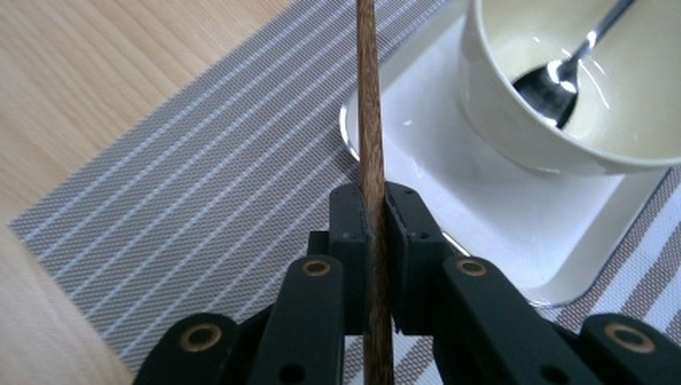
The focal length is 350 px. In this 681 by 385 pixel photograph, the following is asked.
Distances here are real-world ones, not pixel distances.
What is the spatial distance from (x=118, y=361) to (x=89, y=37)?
0.181m

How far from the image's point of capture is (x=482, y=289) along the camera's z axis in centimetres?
6.5

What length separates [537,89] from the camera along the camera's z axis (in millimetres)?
175

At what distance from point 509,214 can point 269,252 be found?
130mm

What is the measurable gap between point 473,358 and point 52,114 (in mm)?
234

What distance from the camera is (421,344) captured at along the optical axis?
17.0cm

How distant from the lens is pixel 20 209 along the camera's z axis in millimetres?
176

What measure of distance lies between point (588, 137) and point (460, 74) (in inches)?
3.35

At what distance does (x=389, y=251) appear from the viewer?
0.091m

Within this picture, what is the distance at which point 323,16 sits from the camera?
0.707 feet

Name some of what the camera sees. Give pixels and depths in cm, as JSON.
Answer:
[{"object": "chopstick", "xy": [370, 113], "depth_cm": 12.1}, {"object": "cream bowl", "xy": [521, 132], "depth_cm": 14.2}, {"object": "metal spoon", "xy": [562, 76], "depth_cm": 17.5}]

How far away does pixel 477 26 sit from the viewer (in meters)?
0.139

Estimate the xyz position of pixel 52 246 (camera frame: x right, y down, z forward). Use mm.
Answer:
(-143, 26, 172)

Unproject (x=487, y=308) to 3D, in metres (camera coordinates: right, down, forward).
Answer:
(0.026, 0.020, 0.060)

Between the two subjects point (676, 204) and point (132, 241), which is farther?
point (676, 204)

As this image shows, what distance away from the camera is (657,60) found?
177 millimetres

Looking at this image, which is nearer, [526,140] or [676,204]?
[526,140]
